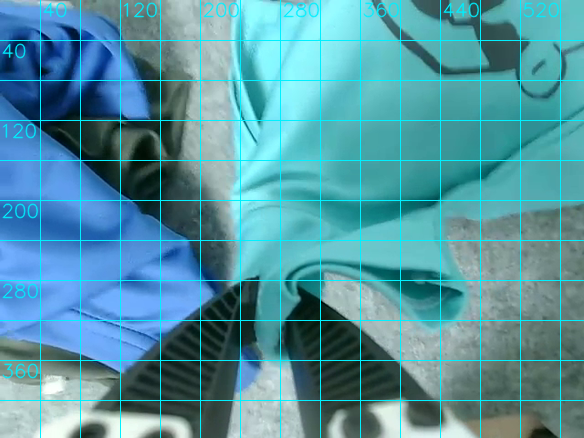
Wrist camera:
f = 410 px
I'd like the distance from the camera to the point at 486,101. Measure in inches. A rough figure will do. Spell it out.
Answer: seven inches
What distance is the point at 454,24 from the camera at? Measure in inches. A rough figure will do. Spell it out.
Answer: seven inches
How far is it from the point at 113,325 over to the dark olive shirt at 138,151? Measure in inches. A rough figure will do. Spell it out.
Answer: four inches
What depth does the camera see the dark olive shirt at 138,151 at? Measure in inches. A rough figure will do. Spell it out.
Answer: eight inches
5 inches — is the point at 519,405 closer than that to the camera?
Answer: no
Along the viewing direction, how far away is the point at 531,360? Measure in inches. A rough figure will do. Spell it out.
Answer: eight inches
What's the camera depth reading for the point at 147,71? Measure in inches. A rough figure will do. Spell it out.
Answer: nine inches
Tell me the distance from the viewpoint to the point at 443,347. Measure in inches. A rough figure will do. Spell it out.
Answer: nine inches
